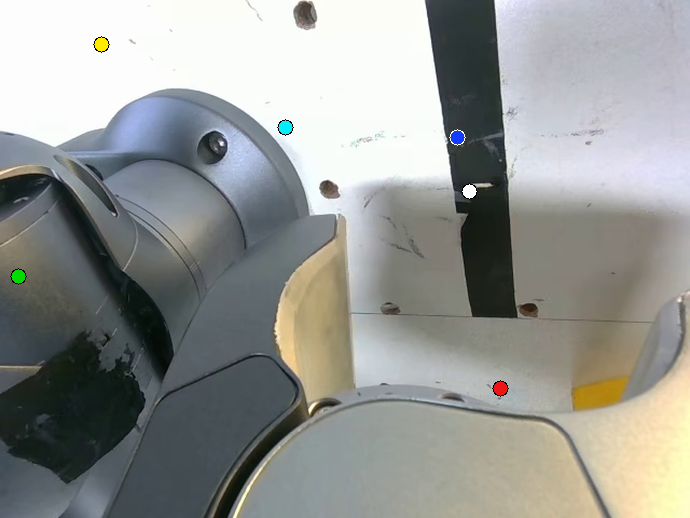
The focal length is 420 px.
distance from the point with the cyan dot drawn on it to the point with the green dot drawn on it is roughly 11cm
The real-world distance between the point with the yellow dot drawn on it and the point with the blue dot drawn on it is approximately 15cm.
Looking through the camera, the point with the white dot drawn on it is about 16cm away.
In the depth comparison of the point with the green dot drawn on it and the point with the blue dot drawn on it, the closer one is the point with the green dot drawn on it.
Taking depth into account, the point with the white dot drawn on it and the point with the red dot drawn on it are 12cm apart.
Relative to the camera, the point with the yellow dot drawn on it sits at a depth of 18cm.
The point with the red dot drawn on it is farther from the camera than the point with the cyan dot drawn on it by 5cm.
